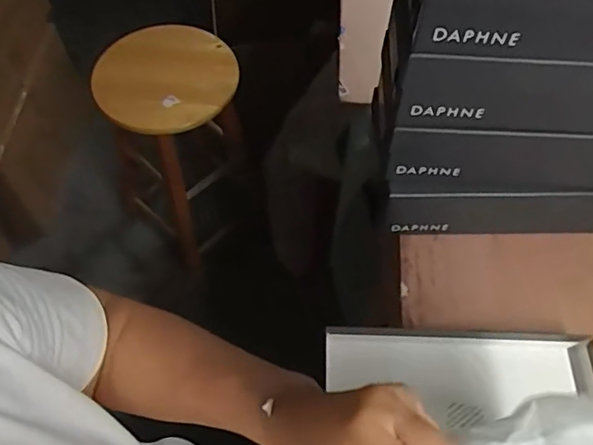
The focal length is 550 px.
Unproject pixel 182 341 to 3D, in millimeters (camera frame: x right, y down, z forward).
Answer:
(-83, 87, 404)

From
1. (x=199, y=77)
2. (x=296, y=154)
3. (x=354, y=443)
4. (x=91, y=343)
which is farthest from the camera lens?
(x=296, y=154)

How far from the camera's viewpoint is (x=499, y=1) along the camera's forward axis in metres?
0.447

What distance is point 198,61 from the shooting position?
1.095m

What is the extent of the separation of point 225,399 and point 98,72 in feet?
2.884

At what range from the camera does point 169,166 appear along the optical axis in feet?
4.105

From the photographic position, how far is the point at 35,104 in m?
1.368

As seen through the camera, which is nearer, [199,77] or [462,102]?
[462,102]

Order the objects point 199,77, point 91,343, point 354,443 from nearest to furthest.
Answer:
1. point 354,443
2. point 91,343
3. point 199,77

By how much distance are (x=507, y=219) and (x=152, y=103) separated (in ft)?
2.192

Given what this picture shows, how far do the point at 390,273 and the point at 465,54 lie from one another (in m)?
0.478

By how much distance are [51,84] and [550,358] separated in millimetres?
1257

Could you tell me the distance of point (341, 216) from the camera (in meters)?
0.950

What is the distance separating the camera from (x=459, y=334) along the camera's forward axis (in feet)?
2.060

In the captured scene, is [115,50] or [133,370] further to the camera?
[115,50]

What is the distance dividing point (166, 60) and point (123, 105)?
140 mm

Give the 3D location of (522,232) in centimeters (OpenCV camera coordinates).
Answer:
(30.0, 1.4, 73.6)

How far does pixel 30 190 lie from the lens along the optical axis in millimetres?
1414

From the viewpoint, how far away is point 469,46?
0.495 meters

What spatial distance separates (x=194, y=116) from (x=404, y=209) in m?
0.506

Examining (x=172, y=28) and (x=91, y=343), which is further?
(x=172, y=28)

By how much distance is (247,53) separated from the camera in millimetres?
1474

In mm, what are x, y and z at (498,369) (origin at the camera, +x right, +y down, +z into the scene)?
(233, 170, 638)
